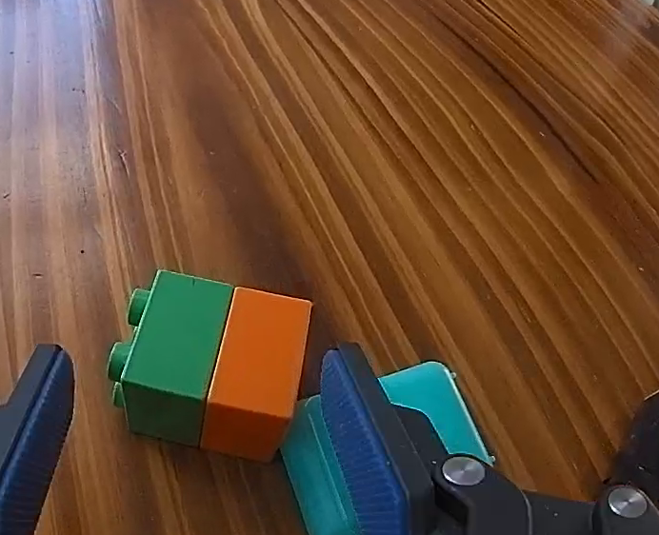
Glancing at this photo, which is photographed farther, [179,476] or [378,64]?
[378,64]

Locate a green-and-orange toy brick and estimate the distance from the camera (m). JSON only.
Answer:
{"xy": [214, 382], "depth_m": 0.121}

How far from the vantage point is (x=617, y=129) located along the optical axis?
28.6 centimetres

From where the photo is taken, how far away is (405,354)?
0.570 ft

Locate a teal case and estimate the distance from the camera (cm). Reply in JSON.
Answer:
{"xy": [321, 491], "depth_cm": 12.9}

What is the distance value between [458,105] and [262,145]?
0.102 m

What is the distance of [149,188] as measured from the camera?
18.9 centimetres

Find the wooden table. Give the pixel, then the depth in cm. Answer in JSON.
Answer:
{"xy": [109, 94], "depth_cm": 21.5}

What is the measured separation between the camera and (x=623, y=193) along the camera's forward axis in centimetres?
25.1

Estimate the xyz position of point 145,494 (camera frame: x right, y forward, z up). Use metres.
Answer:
(-0.042, 0.131, -0.057)

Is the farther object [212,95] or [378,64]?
[378,64]

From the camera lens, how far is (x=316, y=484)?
130 millimetres

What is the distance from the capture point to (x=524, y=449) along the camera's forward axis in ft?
0.534

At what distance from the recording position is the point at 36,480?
8.3 centimetres

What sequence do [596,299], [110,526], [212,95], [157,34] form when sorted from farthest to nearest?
[157,34]
[212,95]
[596,299]
[110,526]

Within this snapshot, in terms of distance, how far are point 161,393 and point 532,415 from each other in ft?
0.373

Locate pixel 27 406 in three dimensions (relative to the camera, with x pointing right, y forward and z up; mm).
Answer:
(-49, 87, -25)

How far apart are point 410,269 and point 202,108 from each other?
4.06 inches

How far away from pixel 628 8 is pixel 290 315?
0.457 m

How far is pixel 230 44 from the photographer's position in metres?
0.253
